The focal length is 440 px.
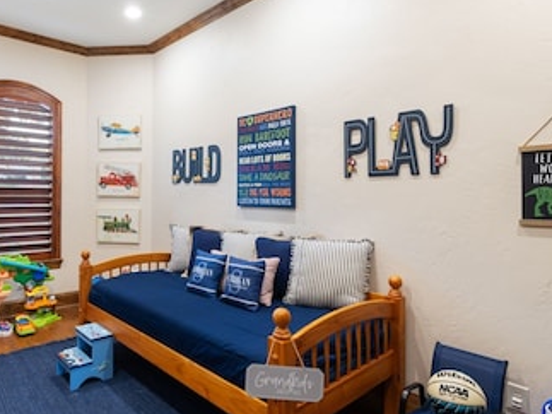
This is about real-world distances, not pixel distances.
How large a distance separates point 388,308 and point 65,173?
3.26 m

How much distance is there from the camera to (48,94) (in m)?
3.99

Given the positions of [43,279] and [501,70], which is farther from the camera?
[43,279]

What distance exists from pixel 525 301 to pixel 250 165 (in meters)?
1.90

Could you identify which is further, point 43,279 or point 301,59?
point 43,279

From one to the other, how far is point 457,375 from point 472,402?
0.12 metres

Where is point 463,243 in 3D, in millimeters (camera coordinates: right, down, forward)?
(904, 176, 2440)

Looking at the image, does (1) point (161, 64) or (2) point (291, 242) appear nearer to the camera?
(2) point (291, 242)

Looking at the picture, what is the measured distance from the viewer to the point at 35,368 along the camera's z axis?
2.87 metres

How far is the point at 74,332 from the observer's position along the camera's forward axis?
11.8ft

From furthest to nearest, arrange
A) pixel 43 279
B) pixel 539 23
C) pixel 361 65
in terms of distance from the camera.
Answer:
pixel 43 279, pixel 361 65, pixel 539 23

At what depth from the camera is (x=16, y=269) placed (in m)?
3.52

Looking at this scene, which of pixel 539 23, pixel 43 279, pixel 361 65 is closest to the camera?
pixel 539 23

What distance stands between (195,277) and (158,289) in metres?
0.28

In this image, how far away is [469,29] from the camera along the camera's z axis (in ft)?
7.87

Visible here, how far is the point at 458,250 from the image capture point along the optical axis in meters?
2.46

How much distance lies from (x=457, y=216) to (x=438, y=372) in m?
0.77

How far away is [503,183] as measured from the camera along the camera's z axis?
2322 millimetres

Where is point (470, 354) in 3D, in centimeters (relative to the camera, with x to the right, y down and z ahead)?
(90, 71, 238)

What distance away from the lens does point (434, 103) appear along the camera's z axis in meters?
2.51

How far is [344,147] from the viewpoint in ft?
9.42

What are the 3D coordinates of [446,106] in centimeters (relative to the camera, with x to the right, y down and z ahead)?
(84, -52, 246)

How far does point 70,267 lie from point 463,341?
3.48 metres
